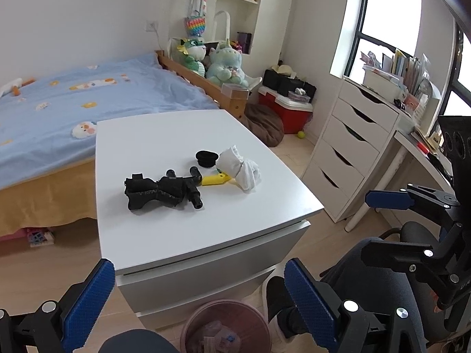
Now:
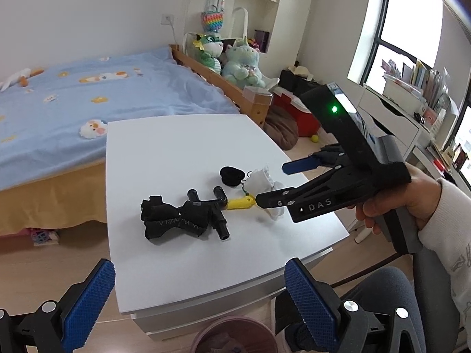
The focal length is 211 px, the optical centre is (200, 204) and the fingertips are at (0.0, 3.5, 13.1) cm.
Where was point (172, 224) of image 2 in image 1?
[150, 195]
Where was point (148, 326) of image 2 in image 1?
[136, 303]
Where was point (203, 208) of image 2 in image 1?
[177, 181]
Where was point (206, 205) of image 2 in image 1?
[180, 179]
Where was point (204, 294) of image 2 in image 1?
[182, 256]
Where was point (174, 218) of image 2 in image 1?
[152, 190]
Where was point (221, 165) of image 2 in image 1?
[196, 150]
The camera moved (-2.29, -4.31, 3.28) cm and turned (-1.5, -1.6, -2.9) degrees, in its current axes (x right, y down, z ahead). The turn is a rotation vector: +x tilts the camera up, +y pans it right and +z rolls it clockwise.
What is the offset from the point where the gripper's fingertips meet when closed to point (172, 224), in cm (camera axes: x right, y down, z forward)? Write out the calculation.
Same point in image 1: (150, 195)
Lens distortion: small
Without the rotation = (150, 195) rotated by (1.5, 1.6, 2.9) degrees = (157, 187)
Shift in y = 187 − 224 = -37 px
Pixels from centre = 187 − 204 = -17 px
Depth = (focal length × move down − pixels from centre × move ahead) / shift = (211 × (-4.31) − (-17) × 3.28) / (-37) = (-909.41 − (-55.76)) / (-37) = -853.65 / (-37) = 23.1 cm
Right of the camera = (x − centre x) × depth / focal length = (172 − 200) × 23.1 / 211 = -3.1 cm
Down from the camera = (y − centre y) × depth / focal length = (224 − 204) × 23.1 / 211 = 2.2 cm
From the fingertips = (right, down, depth) − fingertips = (-3.1, 2.2, 23.1) − (0.0, 3.5, 13.1) = (-3.1, -1.3, 10.0) cm
Between the fingers? no
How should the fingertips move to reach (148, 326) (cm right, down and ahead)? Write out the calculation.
Same point in image 1: (136, 303)
Lens distortion: too large to triangulate
Estimated depth ≈ 28.1 cm
Right of the camera ≈ -7.9 cm
Down from the camera ≈ 18.9 cm
From the fingertips = (right, down, depth) − fingertips = (-7.9, 18.9, 28.1) − (0.0, 3.5, 13.1) = (-7.9, 15.4, 15.0) cm
Between the fingers? no
